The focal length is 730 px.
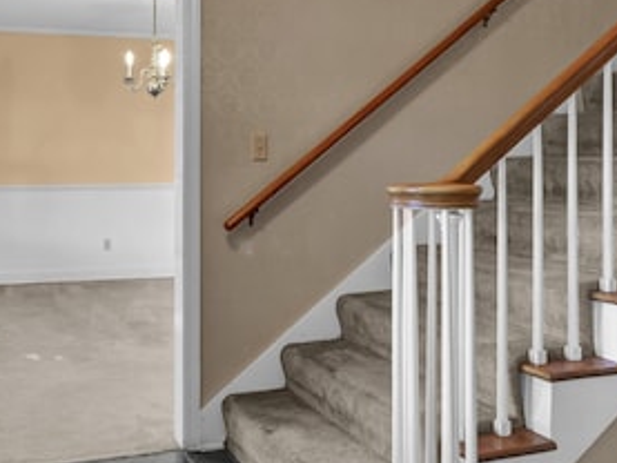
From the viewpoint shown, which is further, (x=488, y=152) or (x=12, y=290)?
(x=12, y=290)

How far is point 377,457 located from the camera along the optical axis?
2451mm

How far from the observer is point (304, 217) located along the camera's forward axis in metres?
3.16

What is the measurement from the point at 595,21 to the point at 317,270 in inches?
74.7

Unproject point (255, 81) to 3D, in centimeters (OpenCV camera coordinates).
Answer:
(-22, -62, 300)

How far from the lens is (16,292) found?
6.24m

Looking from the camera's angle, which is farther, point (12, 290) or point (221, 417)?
point (12, 290)

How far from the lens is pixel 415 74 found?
129 inches

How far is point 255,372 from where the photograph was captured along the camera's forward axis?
10.2ft

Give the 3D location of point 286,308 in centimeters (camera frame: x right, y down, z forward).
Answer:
(-11, 32, 315)

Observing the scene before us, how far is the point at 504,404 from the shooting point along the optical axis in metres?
2.24

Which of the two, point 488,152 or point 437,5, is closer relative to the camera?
point 488,152

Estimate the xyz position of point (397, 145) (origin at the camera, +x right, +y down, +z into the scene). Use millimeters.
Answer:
(382, -388, 3350)

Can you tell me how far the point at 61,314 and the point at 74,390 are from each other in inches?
74.4

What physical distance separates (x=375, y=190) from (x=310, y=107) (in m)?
0.48

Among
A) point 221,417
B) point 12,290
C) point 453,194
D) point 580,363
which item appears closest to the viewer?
point 453,194

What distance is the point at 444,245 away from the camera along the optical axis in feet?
6.36

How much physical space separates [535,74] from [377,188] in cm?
100

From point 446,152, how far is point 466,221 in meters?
1.58

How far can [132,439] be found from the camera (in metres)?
3.09

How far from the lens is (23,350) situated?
4414 millimetres

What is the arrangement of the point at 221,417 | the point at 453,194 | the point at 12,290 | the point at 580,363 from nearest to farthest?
the point at 453,194 < the point at 580,363 < the point at 221,417 < the point at 12,290

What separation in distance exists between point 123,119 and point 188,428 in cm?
478
